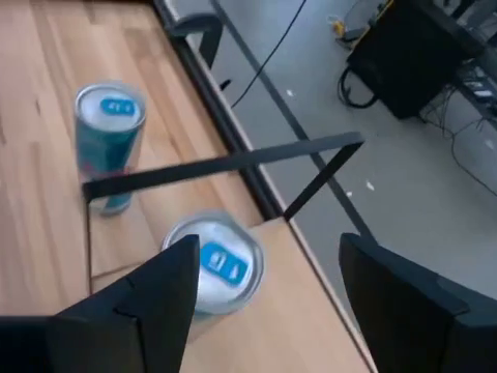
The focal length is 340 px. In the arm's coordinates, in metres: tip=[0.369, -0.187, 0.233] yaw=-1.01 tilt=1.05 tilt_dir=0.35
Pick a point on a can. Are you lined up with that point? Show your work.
Can: pixel (231, 269)
Where the gripper would land if lowered straight down: (216, 308)
Error right in the picture ≈ 0.006 m
Error up in the picture ≈ 0.019 m
Picture right, in the arm's axes = (cos(yaw), sin(yaw)) = (cos(-1.01), sin(-1.01)) = (0.532, -0.847)
Picture up, in the arm's axes = (-sin(yaw), cos(yaw)) = (0.847, 0.532)
Move = error right × picture right + error up × picture up = 0.006 × (0.532, -0.847) + 0.019 × (0.847, 0.532) = (0.019, 0.005) m
New position = tip + move = (0.369, -0.187) + (0.019, 0.005) = (0.388, -0.182) m
Distance to move = √(0.019² + 0.005²) = 0.01965 m
Lined up (within 0.02 m)? 0.01965 < 0.02, so yes
